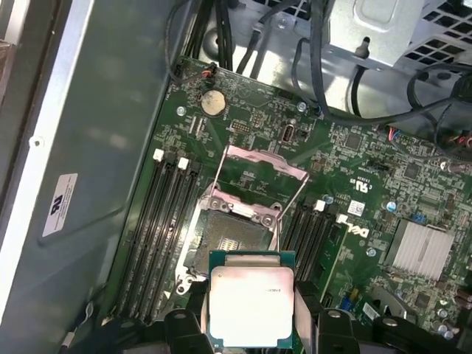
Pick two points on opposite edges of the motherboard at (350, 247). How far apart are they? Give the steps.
Physical span ~ 30.9 cm
Opposite edges: (137, 184), (466, 282)
Span in the image = sqrt((466 - 137)**2 + (282 - 184)**2) = 343 px
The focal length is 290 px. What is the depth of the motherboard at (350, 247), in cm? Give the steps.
Distance = focal length * physical span / span in the image = 290 * 30.9 / 343 = 26.1 cm
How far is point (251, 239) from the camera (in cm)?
25.3
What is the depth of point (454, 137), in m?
0.253
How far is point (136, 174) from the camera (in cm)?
24.3
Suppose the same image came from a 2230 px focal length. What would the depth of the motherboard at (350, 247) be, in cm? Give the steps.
Distance = focal length * physical span / span in the image = 2230 * 30.9 / 343 = 200.9 cm
